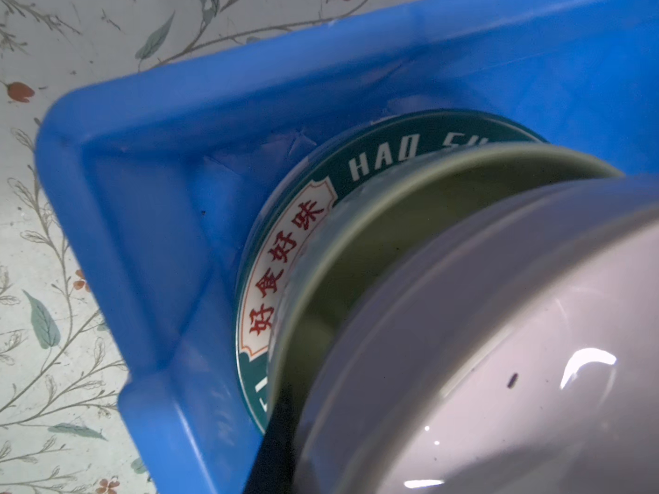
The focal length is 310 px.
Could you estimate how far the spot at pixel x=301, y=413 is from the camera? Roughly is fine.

9 cm

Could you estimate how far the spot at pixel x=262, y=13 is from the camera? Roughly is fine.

16 cm

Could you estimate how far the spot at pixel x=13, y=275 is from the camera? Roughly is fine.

16 cm

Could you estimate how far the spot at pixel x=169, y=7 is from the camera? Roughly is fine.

15 cm

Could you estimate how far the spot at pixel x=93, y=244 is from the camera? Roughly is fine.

8 cm

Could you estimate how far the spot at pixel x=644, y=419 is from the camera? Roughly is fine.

11 cm

